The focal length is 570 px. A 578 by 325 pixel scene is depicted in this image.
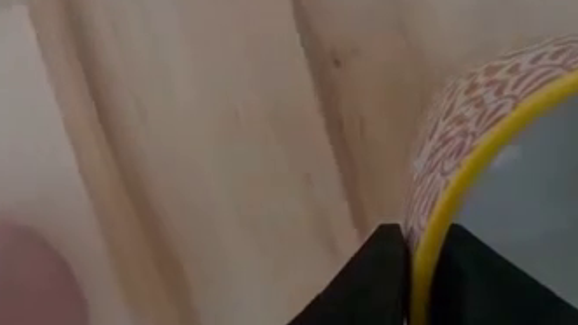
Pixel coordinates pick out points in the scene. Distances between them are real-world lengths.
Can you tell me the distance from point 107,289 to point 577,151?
176mm

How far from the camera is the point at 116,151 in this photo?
21.8cm

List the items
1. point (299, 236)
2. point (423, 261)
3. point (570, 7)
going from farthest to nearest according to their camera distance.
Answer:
point (299, 236) → point (570, 7) → point (423, 261)

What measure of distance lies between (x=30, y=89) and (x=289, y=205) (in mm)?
103

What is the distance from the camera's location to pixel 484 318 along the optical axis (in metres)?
0.071

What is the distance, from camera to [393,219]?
199 millimetres

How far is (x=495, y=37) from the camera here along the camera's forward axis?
181 millimetres

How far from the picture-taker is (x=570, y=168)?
14.3 centimetres

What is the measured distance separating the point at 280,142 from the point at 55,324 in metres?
0.103

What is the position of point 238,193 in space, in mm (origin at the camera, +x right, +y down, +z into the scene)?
(-17, 11, 210)

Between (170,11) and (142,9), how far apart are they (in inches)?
0.40

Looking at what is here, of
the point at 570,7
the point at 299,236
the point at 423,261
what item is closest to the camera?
the point at 423,261

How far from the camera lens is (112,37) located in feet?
0.691

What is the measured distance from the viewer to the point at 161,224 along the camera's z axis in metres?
0.218

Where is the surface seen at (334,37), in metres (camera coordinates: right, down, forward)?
(0.016, -0.043, 0.193)

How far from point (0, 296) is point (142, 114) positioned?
0.074m

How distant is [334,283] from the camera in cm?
7.9

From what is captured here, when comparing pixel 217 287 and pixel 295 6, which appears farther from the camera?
pixel 217 287

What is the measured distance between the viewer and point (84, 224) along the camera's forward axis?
0.739 feet

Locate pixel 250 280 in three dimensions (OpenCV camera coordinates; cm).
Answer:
(-1.3, 4.4, 21.4)

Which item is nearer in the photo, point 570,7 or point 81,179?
point 570,7

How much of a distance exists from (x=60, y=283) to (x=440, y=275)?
0.568 ft

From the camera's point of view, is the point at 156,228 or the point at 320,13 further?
the point at 156,228
